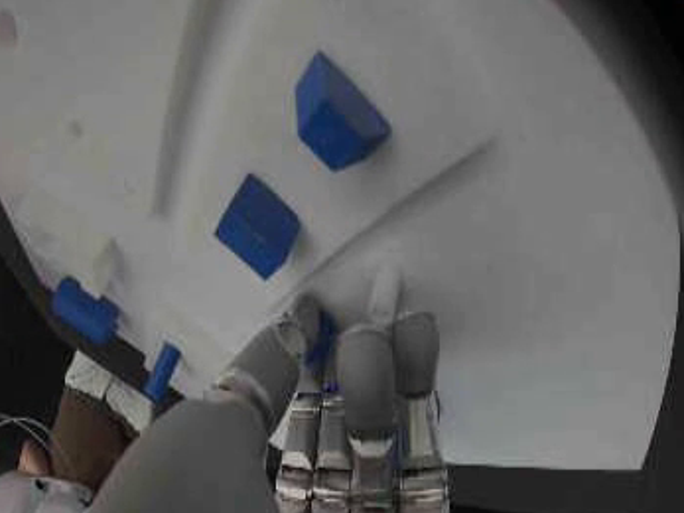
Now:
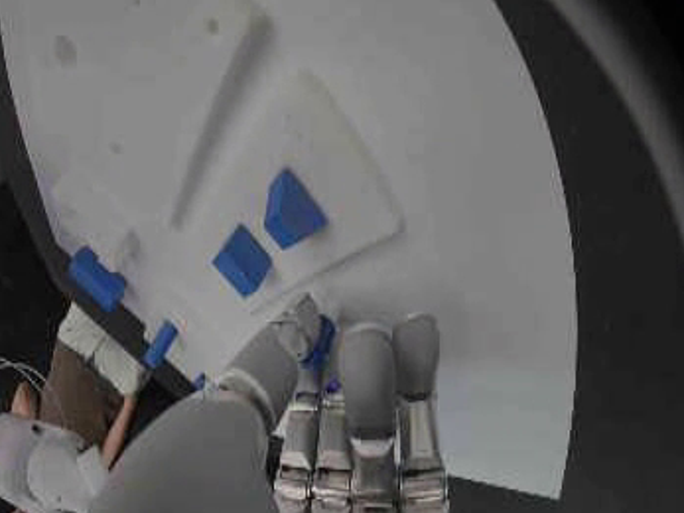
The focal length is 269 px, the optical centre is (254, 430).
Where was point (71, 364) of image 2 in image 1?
[82, 409]
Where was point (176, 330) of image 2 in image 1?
[178, 352]
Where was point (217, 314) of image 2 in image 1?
[226, 322]
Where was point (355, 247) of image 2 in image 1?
[429, 169]
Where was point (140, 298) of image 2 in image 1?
[135, 324]
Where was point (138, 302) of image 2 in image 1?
[134, 329]
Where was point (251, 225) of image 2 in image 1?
[266, 171]
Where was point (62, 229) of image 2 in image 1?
[38, 260]
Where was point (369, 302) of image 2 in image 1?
[437, 260]
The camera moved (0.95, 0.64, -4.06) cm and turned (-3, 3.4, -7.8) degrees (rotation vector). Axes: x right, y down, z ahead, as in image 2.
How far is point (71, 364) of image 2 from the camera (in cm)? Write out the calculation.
Same point in image 1: (82, 409)
Lens distortion: too large to triangulate
Depth ≈ 76.3 cm
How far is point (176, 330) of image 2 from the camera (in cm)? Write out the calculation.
Same point in image 1: (178, 352)
Lens distortion: too large to triangulate
Depth ≈ 23.3 cm
